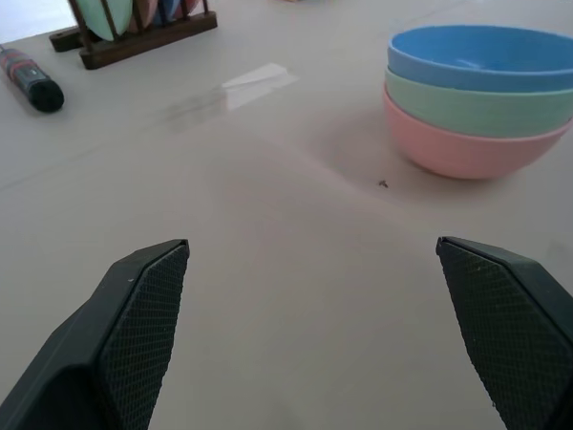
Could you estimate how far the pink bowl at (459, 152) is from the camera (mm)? Roughly 246 millimeters from the viewpoint.
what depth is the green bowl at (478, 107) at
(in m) Roughly 0.222 meters from the viewpoint.
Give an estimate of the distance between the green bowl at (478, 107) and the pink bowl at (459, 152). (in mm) That's roughly 33 millimeters.
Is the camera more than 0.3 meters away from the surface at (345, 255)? no
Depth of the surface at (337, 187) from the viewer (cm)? 28.6 centimeters or so.
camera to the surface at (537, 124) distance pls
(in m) Maybe 0.224 meters.
